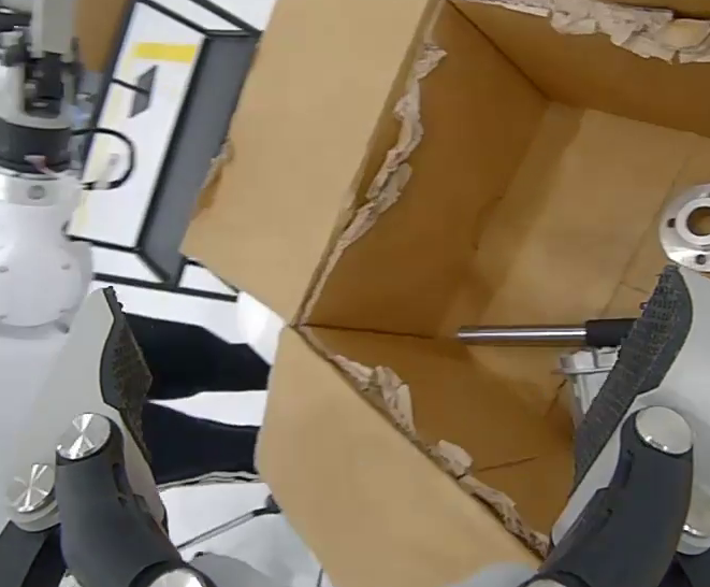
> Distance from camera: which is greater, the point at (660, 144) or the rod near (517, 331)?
the rod near (517, 331)
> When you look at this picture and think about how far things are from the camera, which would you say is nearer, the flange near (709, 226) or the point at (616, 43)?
the point at (616, 43)
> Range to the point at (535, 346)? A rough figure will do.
39 cm
